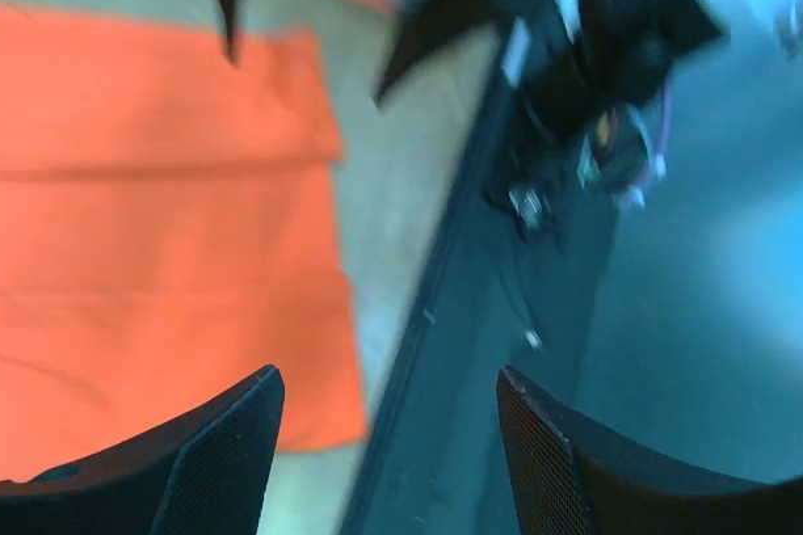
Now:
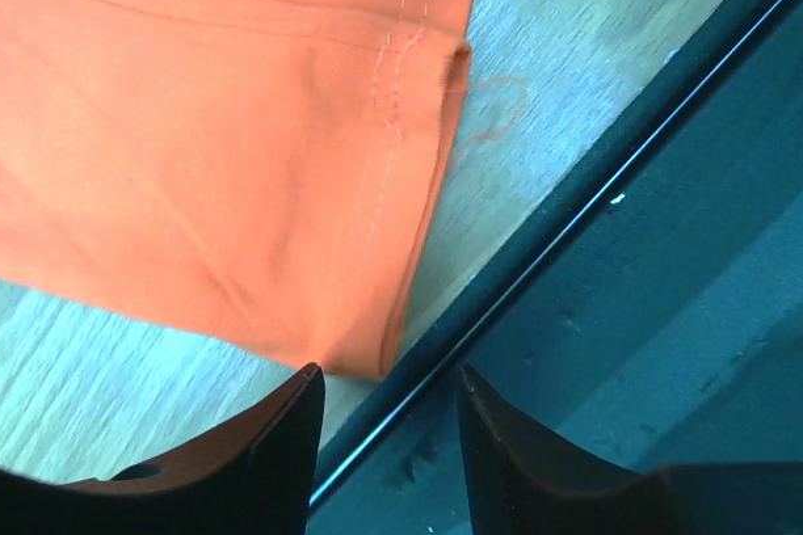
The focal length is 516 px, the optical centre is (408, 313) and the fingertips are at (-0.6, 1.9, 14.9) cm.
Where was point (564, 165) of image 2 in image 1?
[395, 318]
